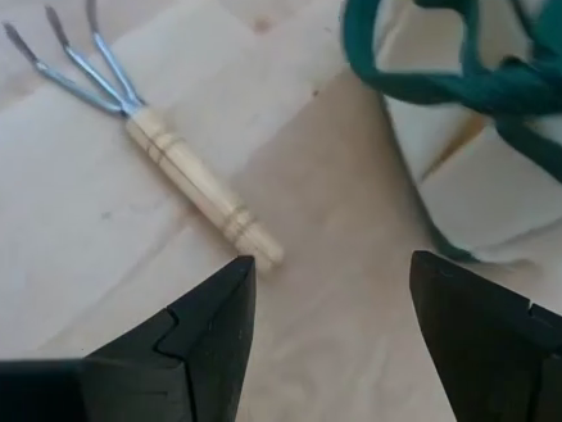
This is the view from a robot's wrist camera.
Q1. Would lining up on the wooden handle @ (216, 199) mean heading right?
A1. No.

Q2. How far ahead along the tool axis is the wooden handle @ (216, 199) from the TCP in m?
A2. About 0.064 m.

